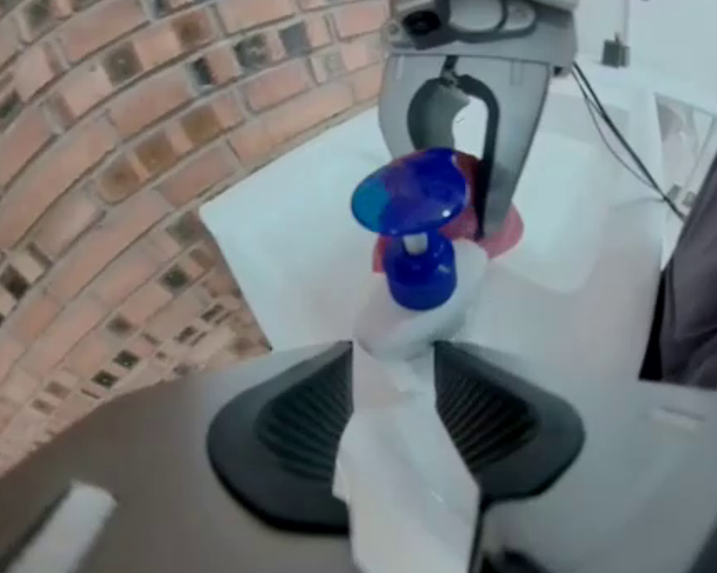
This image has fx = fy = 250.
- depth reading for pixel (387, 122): 12.9cm
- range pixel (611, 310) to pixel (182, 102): 54.5cm
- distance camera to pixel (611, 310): 16.5cm
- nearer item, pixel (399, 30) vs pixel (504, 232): Pixel (399, 30)
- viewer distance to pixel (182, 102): 24.8cm
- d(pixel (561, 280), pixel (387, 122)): 21.8cm
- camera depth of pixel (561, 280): 20.2cm
